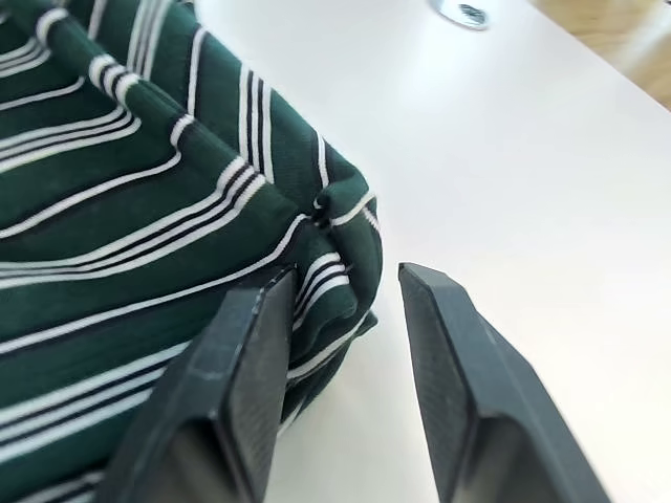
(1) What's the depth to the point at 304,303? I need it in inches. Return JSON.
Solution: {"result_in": 3.3}
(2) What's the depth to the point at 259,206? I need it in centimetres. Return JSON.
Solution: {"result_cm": 10.1}
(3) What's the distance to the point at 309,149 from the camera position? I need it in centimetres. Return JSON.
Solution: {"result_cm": 11.2}
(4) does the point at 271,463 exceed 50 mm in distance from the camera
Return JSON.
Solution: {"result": true}
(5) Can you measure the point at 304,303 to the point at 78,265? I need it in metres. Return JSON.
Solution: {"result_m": 0.063}
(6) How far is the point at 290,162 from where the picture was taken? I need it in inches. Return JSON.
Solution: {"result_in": 4.4}
